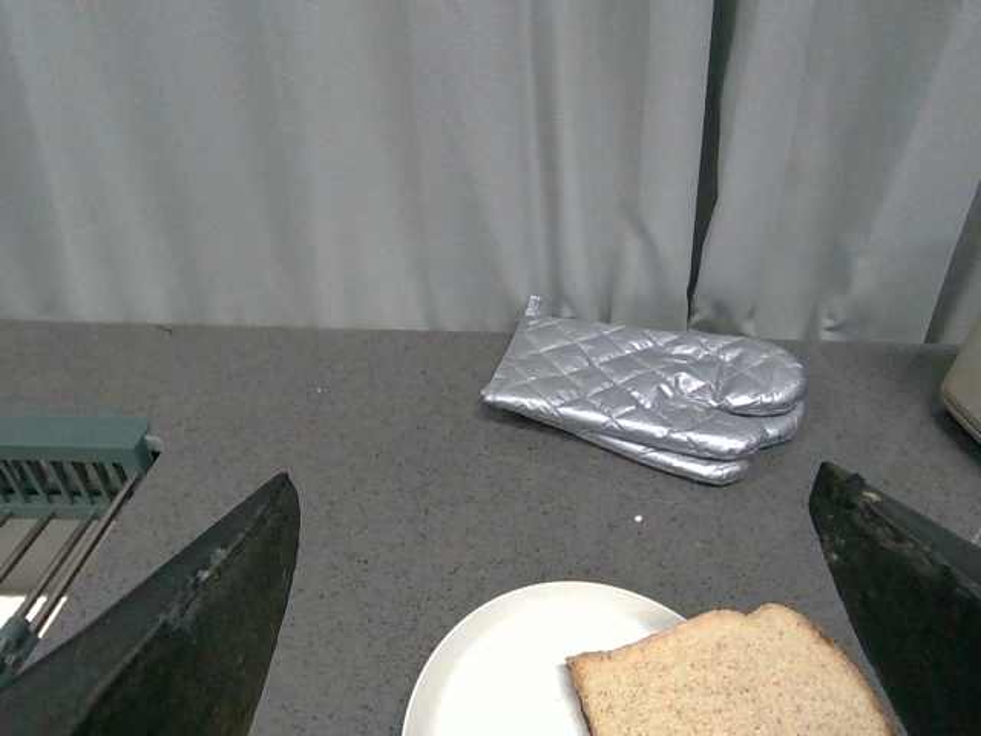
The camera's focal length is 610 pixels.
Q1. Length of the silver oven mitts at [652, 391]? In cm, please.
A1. about 25.6 cm

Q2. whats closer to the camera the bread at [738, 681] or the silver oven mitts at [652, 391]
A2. the bread

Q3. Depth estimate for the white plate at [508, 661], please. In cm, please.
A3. about 35.3 cm

